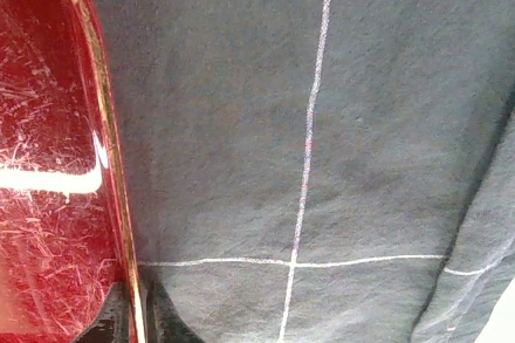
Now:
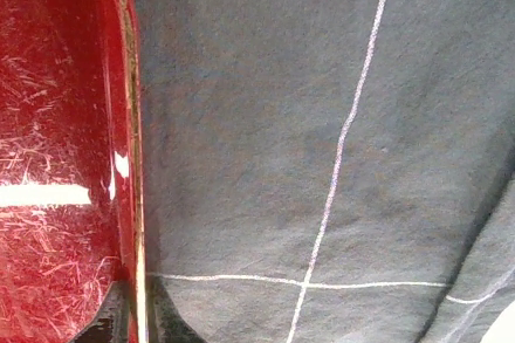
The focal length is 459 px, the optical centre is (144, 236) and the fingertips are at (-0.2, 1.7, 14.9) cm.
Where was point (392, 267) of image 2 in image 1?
[382, 242]
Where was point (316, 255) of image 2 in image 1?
[299, 234]
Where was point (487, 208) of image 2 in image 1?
[479, 174]
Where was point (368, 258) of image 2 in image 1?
[354, 233]
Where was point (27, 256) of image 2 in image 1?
[27, 261]
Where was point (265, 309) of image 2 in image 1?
[255, 291]
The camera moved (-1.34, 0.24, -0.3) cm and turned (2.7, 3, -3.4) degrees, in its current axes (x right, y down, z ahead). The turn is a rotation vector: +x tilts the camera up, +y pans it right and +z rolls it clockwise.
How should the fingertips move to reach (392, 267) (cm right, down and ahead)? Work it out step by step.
Same point in image 1: (382, 242)
Lens distortion: small
Corrected for the turn = (382, 242) rotated by (-2.7, -3, 3.4) degrees = (351, 276)
Disparity in x = 351 - 392 = -41 px
Pixels from centre = 351 - 144 = 207 px
Depth = (focal length * move right - pixels from centre * move ahead) / disparity = (459 * (-1.34) - 207 * (-0.3)) / (-41) = (-615.06 - (-62.1)) / (-41) = -552.96 / (-41) = 13.5 cm
Right of the camera = (x - centre x) * depth / focal length = (392 - 144) * 13.5 / 459 = 7.3 cm
Down from the camera = (y - centre y) * depth / focal length = (267 - 236) * 13.5 / 459 = 0.9 cm
Offset = (right, down, depth) - fingertips = (7.3, 0.9, 13.5) - (-0.2, 1.7, 14.9) = (7.5, -0.8, -1.4) cm
Is that point where the fingertips would close? no
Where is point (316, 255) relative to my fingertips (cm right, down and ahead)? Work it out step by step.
Same point in image 1: (299, 234)
Lens distortion: small
Corrected for the turn = (299, 234) rotated by (-2.7, -3, 3.4) degrees = (272, 264)
Disparity in x = 272 - 316 = -44 px
Pixels from centre = 272 - 144 = 128 px
Depth = (focal length * move right - pixels from centre * move ahead) / disparity = (459 * (-1.34) - 128 * (-0.3)) / (-44) = (-615.06 - (-38.4)) / (-44) = -576.66 / (-44) = 13.1 cm
Right of the camera = (x - centre x) * depth / focal length = (316 - 144) * 13.1 / 459 = 4.9 cm
Down from the camera = (y - centre y) * depth / focal length = (255 - 236) * 13.1 / 459 = 0.5 cm
Offset = (right, down, depth) - fingertips = (4.9, 0.5, 13.1) - (-0.2, 1.7, 14.9) = (5.1, -1.2, -1.8) cm
Is that point where the fingertips would close? no
